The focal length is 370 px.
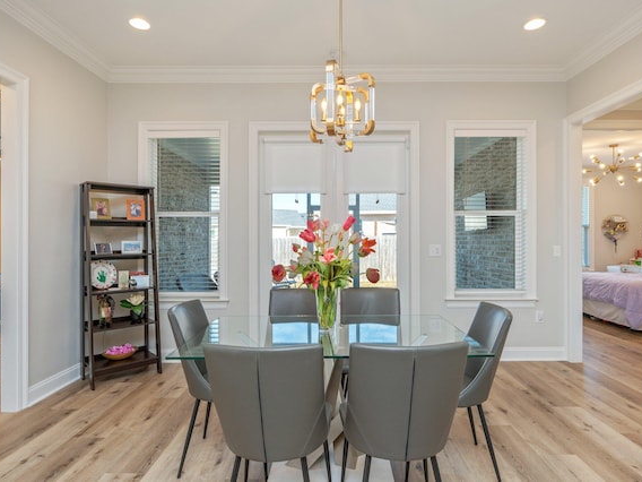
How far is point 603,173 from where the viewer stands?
25.7 ft

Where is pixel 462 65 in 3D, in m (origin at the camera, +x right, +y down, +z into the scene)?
(1.38, -1.70, 3.53)

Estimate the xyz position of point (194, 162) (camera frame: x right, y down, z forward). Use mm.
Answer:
(-1294, -808, 3829)

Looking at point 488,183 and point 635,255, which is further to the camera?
point 635,255

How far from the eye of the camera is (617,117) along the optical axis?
4.07m

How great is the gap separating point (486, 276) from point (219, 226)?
9.12 feet

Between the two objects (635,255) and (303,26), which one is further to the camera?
(635,255)

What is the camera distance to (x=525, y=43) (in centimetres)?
316

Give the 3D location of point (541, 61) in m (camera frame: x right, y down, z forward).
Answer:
(2.13, -1.72, 3.48)

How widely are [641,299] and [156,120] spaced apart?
20.3ft

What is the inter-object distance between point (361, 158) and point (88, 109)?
2628 millimetres

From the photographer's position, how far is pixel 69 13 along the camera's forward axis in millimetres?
2819

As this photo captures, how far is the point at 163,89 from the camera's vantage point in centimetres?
375

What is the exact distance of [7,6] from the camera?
2626 mm

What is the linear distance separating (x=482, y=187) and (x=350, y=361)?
9.73 feet

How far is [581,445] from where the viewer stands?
7.17 ft

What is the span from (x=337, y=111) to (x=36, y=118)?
2.45m

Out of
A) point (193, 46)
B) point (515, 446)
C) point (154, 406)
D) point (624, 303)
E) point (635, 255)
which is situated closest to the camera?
point (515, 446)

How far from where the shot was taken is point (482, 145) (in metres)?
3.71

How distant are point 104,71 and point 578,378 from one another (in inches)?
207

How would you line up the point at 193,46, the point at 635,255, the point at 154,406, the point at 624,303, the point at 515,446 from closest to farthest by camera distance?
the point at 515,446 → the point at 154,406 → the point at 193,46 → the point at 624,303 → the point at 635,255

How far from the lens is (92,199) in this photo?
3.41m

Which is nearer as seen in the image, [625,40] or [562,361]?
[625,40]
